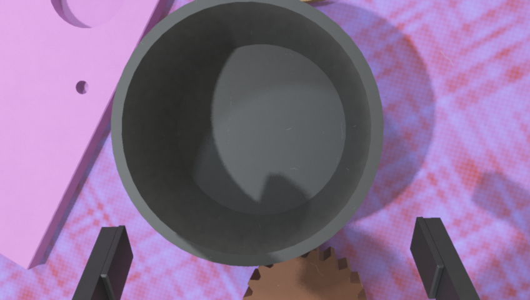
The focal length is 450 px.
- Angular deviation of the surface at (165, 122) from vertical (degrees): 15
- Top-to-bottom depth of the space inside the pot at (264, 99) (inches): 1.8
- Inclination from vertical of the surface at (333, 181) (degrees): 19
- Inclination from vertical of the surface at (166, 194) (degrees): 6
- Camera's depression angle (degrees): 82
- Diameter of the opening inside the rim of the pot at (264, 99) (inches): 3.7
